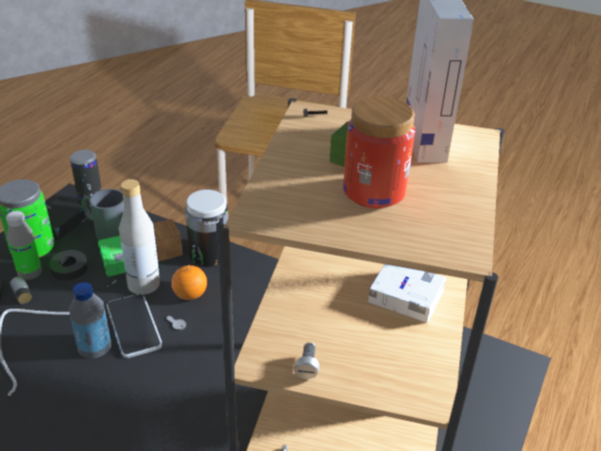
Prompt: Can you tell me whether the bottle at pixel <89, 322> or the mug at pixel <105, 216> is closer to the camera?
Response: bottle

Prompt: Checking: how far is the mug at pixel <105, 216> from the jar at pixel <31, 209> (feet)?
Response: 0.5

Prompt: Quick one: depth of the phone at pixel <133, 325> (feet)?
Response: 4.2

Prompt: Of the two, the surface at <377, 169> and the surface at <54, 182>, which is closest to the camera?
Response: surface at <377, 169>

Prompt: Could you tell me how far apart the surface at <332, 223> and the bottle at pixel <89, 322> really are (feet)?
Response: 1.9

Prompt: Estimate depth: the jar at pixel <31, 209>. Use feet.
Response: 4.5

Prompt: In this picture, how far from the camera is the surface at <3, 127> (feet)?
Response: 11.7

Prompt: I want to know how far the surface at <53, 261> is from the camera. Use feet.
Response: 4.6

